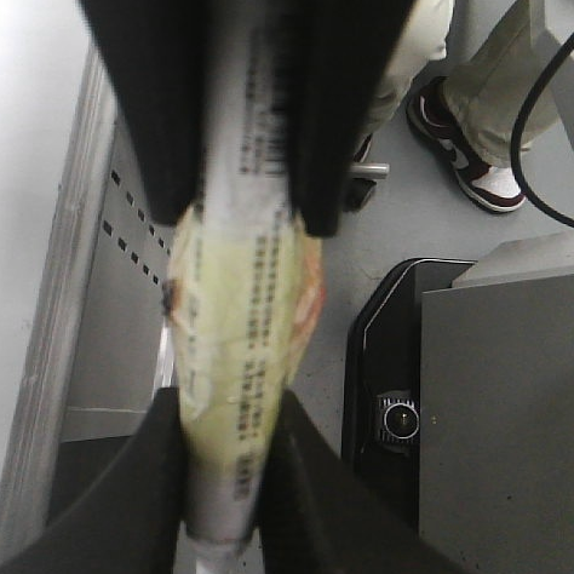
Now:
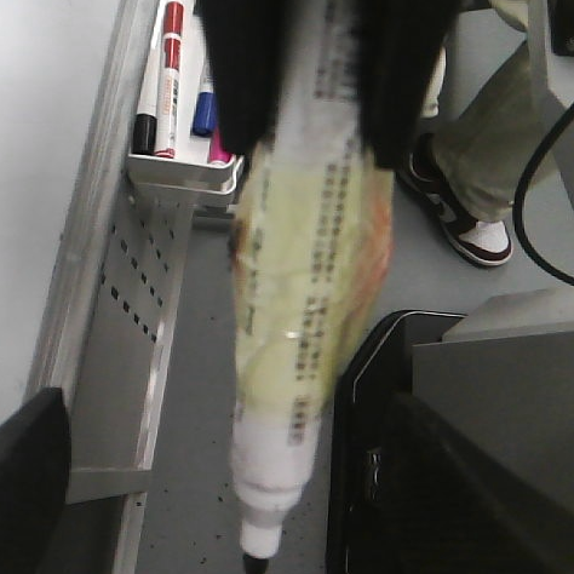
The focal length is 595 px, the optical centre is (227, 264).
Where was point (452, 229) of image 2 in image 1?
[464, 175]
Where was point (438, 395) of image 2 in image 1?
[446, 339]
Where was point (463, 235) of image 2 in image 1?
[475, 181]
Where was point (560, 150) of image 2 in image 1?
[559, 91]
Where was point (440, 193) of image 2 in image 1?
[452, 138]
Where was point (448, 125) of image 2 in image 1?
[460, 67]
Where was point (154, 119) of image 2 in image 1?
hidden
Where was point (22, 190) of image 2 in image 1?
[19, 143]
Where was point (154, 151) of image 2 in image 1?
hidden
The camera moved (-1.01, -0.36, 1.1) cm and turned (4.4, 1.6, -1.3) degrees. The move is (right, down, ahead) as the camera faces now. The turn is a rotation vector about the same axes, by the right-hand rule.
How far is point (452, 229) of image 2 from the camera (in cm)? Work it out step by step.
Same point in image 1: (464, 175)
Lens distortion: small
Without the rotation = (464, 175) rotated by (-4.4, -1.6, 1.3) degrees = (445, 227)
Disparity in x = 445 − 452 = -7 px, too small to triangulate
Depth by eye ≈ 108.6 cm
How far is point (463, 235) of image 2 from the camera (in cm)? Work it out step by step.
Same point in image 1: (475, 181)
Lens distortion: small
Without the rotation = (475, 181) rotated by (-4.4, -1.6, 1.3) degrees = (455, 233)
Disparity in x = 455 − 463 = -8 px, too small to triangulate
Depth by eye ≈ 107.8 cm
